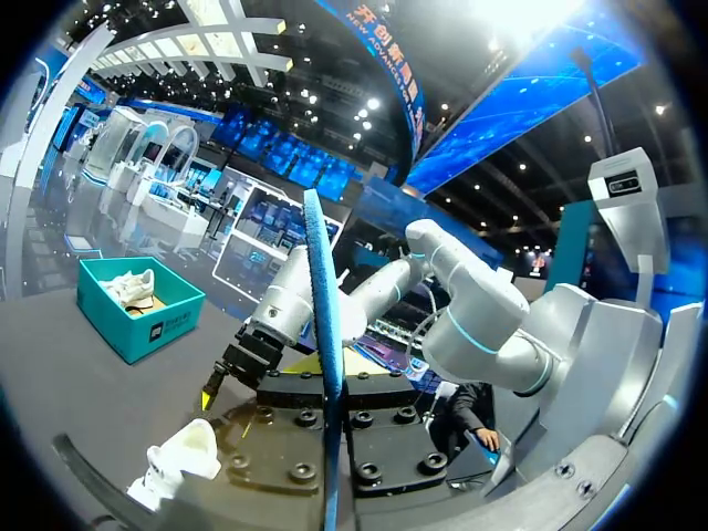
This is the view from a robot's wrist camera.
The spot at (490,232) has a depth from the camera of 684 centimeters.
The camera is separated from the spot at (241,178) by 600 centimeters.
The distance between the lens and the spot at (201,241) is 488 centimeters.
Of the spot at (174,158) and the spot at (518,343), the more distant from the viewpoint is the spot at (174,158).
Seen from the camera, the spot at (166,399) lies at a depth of 34 centimeters.
